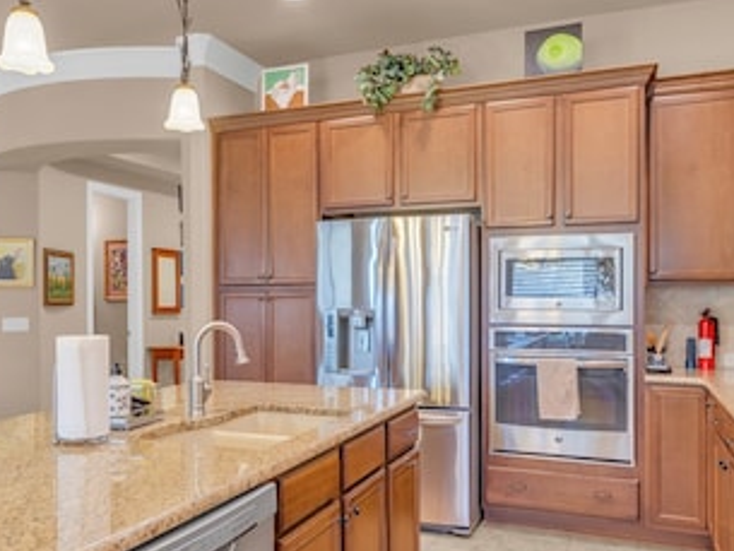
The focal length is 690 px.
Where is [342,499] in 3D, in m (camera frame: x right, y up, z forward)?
(-0.08, -0.68, 2.04)

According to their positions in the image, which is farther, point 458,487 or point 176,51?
point 176,51

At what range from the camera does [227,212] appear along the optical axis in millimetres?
4400

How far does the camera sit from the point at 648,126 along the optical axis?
12.7 feet

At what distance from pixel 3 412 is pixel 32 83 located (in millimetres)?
2827

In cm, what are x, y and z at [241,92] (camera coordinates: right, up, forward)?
(-88, 126, 477)

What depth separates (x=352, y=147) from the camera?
4.15 m

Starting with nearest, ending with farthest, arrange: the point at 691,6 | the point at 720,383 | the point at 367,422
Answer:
the point at 367,422 → the point at 720,383 → the point at 691,6

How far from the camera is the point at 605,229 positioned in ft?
12.1

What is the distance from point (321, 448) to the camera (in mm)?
1858

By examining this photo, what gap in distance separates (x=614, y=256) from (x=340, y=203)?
5.10 ft

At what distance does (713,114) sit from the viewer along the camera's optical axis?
3748 millimetres

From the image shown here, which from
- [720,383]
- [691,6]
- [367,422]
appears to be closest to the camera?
[367,422]

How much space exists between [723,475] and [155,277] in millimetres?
6171

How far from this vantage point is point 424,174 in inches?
158

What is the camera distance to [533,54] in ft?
12.9

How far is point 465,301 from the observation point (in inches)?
148

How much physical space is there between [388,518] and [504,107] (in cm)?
239

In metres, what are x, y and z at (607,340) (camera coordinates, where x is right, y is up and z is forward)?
(1.23, -0.34, 3.64)

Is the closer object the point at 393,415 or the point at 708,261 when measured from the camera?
the point at 393,415

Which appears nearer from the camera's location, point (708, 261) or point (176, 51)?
point (708, 261)

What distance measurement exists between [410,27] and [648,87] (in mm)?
1436

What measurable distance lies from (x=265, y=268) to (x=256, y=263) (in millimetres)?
81
